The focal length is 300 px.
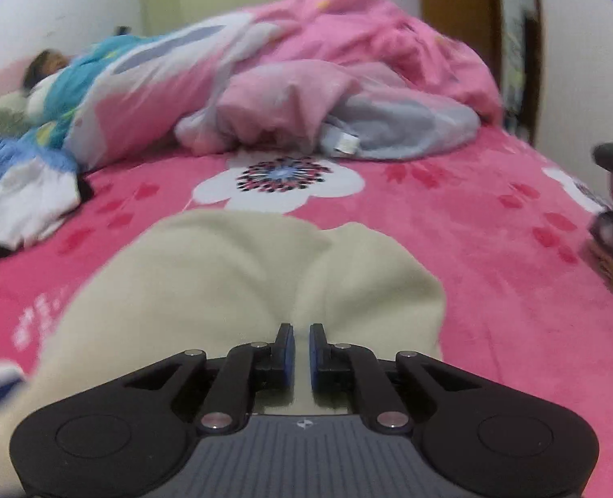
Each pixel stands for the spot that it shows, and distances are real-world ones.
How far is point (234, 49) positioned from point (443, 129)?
16.84 inches

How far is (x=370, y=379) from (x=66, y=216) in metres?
0.523

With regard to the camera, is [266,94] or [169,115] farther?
[169,115]

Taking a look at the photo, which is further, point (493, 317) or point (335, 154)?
point (335, 154)

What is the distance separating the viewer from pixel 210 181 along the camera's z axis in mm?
428

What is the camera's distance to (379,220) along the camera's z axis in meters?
0.304

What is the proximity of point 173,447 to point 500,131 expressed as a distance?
0.823 meters

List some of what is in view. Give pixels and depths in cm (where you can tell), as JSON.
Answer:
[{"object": "pink flowered bed cover", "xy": [489, 243], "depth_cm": 26.1}, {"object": "cream garment", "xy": [243, 275]}]

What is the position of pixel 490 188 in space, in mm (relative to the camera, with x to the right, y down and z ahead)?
(252, -86, 356)

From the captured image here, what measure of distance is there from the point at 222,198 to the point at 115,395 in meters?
0.347

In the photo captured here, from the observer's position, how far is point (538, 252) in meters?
0.241

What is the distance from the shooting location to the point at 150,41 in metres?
0.463

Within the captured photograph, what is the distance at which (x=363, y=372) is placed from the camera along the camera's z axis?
0.076 m

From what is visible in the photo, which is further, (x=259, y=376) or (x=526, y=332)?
(x=526, y=332)

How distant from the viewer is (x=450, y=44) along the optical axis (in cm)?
63.4

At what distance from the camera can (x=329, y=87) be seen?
0.403 m

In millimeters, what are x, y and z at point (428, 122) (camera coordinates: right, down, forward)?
(200, -211, 441)

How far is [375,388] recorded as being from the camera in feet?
0.223
